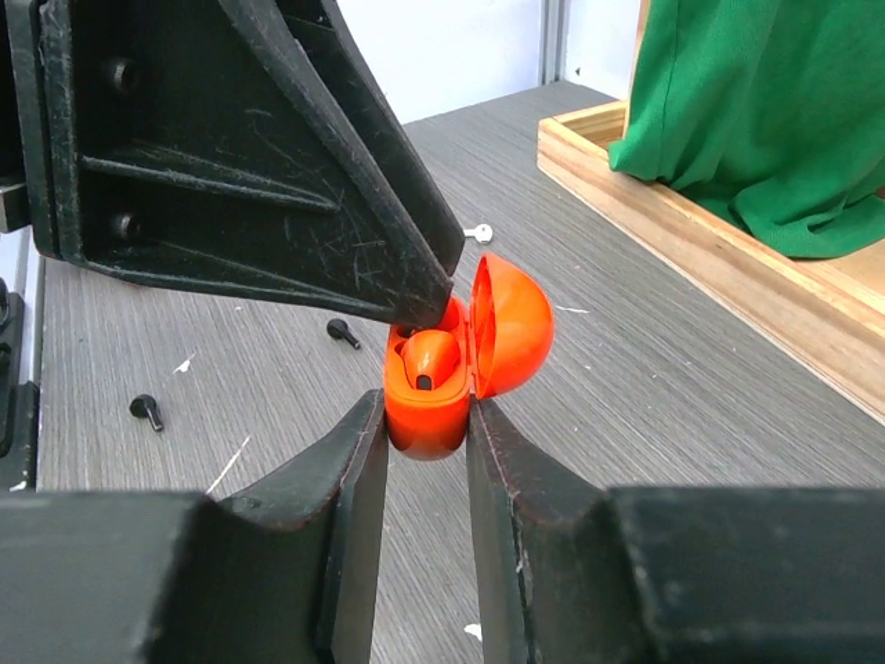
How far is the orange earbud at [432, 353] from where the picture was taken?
roughly 12.3 cm
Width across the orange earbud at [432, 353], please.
roughly 1.3 cm
